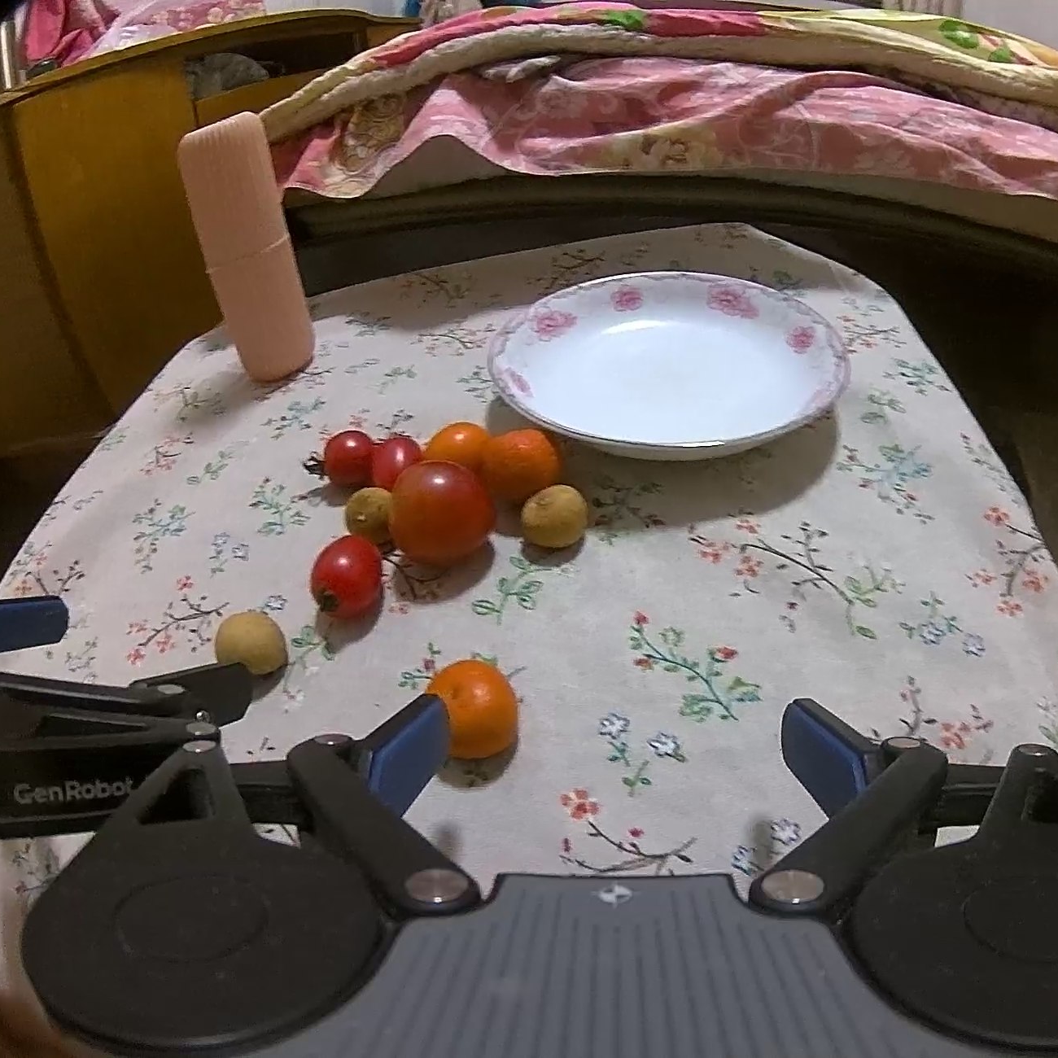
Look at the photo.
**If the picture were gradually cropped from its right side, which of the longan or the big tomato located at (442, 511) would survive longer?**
the longan

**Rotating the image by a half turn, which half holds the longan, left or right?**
right

